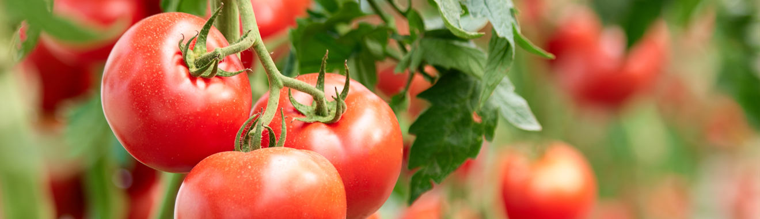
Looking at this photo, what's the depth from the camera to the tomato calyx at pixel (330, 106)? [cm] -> I'd estimate 37.5 cm.
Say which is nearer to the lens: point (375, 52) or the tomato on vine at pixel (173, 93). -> The tomato on vine at pixel (173, 93) is nearer the lens.
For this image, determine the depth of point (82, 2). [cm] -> Point (82, 2) sits about 53.1 cm away.
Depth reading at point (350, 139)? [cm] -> The camera is 36.6 cm from point (350, 139).
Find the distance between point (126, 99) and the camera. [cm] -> 33.9 cm or so.
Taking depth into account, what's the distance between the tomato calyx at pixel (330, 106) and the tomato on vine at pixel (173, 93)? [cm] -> Just about 7.5 cm.
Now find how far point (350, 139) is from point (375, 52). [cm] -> About 16.6 cm apart.
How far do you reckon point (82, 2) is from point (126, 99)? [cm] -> It's about 22.3 cm.
